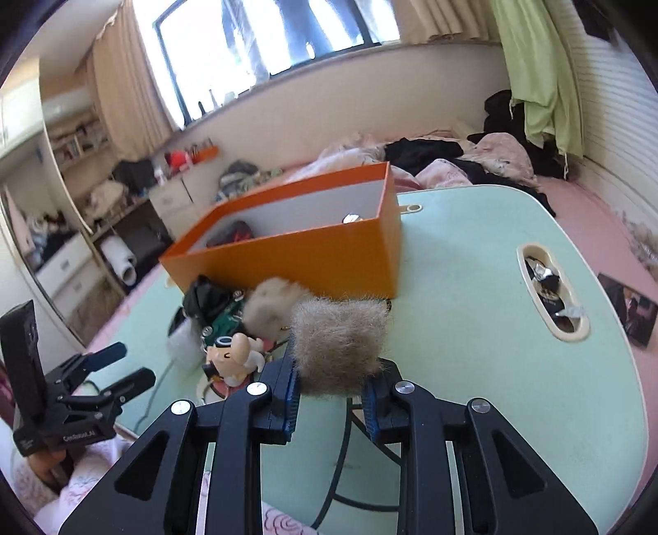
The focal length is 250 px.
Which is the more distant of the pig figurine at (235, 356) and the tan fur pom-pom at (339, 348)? pig figurine
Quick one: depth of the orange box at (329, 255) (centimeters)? 19.0
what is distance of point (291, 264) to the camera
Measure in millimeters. 207
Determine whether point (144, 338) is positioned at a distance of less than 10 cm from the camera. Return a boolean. False
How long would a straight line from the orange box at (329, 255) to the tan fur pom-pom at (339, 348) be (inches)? 4.4
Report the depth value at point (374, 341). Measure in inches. 3.4
